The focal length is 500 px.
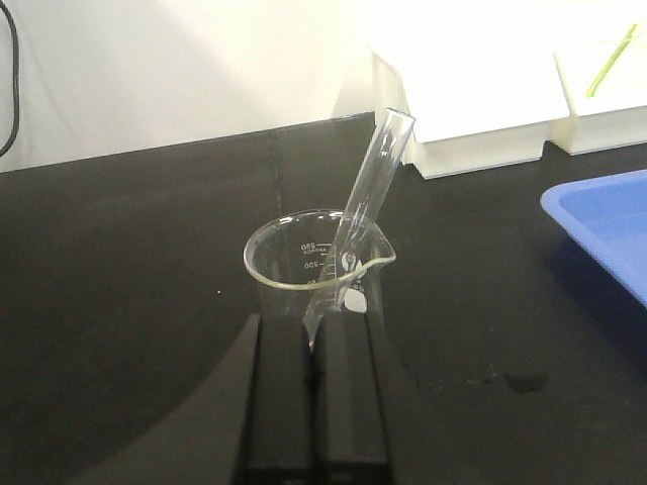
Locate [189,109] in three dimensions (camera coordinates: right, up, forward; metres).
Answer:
(-0.186, 0.166, 0.739)

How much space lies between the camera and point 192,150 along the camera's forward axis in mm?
721

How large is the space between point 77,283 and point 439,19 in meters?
0.584

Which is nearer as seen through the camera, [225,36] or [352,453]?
[352,453]

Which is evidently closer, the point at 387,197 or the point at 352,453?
the point at 352,453

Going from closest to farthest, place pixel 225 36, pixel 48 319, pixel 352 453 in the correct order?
1. pixel 352 453
2. pixel 48 319
3. pixel 225 36

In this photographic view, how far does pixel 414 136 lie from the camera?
500 millimetres

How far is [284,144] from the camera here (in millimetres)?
693

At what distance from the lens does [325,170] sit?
59.9 centimetres

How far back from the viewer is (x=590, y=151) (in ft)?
1.783

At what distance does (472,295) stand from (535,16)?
47.7cm

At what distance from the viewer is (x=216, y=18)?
2.250ft

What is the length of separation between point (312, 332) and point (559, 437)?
5.51 inches

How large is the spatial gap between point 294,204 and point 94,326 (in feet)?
0.746

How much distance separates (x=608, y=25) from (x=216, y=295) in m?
0.584

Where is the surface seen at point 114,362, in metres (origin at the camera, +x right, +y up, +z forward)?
(-0.143, -0.100, 0.359)

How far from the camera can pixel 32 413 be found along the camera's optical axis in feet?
1.073

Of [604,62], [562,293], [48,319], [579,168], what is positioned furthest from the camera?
[604,62]

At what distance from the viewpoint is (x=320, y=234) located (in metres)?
0.306

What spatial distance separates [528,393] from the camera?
0.292 metres

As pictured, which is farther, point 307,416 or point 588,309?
point 588,309

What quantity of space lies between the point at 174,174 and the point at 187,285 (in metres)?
0.260

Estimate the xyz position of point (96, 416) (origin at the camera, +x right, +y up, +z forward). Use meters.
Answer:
(-0.138, -0.122, 0.318)
